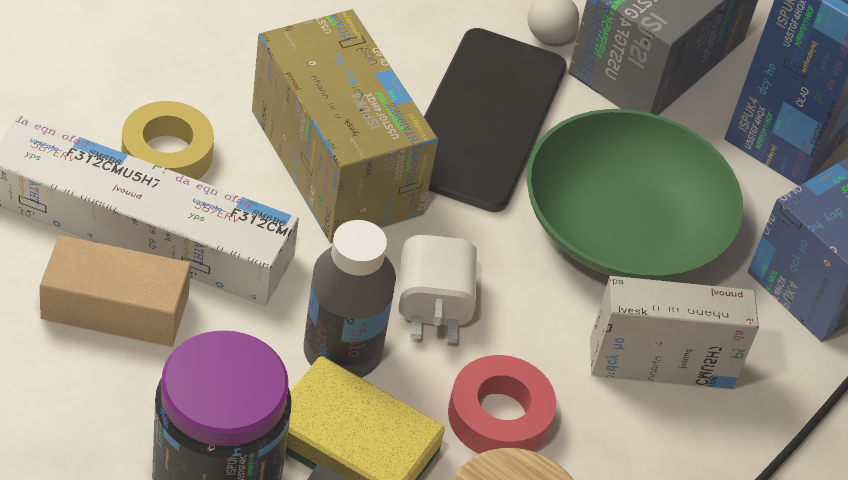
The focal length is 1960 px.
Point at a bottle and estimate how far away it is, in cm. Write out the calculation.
Location: (351, 299)
Opposite edges: (310, 290), (391, 303)
Size in pixels = sqrt((391 - 310)^2 + (303 - 290)^2) = 82 px
Physical size ≈ 4.7 cm
Distance = focal length * physical size / size in pixels = 1960 * 4.7 / 82 = 112.3 cm
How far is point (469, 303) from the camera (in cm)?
117.7
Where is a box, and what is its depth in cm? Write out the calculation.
Location: (114, 290)
Opposite edges: (43, 275), (185, 305)
Size in pixels = sqrt((185 - 43)^2 + (305 - 275)^2) = 145 px
Physical size ≈ 8.4 cm
Distance = focal length * physical size / size in pixels = 1960 * 8.4 / 145 = 113.5 cm
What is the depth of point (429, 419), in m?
1.121
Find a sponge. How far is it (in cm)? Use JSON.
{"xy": [358, 427], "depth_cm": 111.1}
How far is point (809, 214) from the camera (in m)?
1.195
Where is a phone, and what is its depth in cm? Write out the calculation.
Location: (489, 116)
Opposite edges: (434, 97), (534, 140)
Size in pixels = sqrt((534 - 434)^2 + (140 - 97)^2) = 109 px
Physical size ≈ 7.4 cm
Distance = focal length * physical size / size in pixels = 1960 * 7.4 / 109 = 133.1 cm
